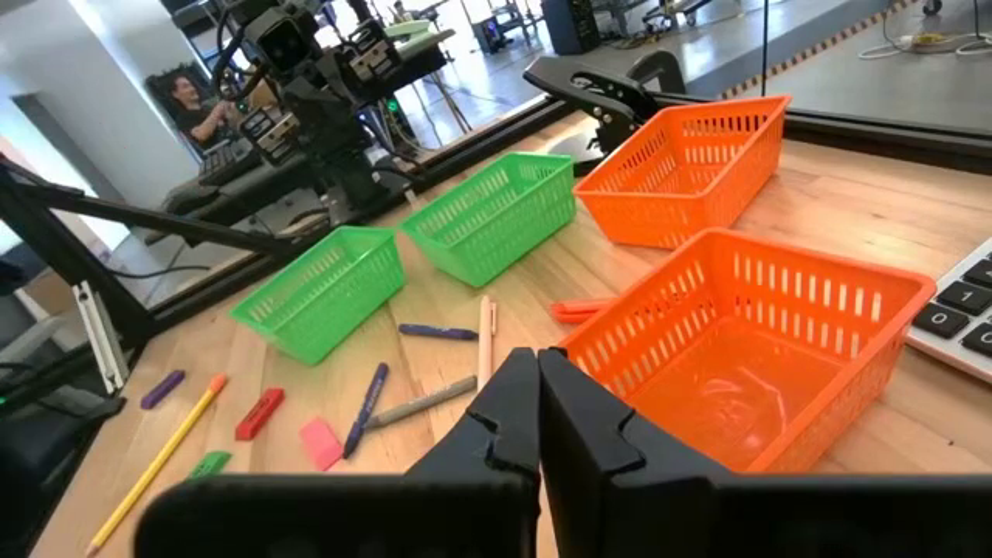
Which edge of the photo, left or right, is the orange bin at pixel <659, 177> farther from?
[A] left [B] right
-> A
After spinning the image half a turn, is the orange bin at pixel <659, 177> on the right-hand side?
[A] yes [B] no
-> B
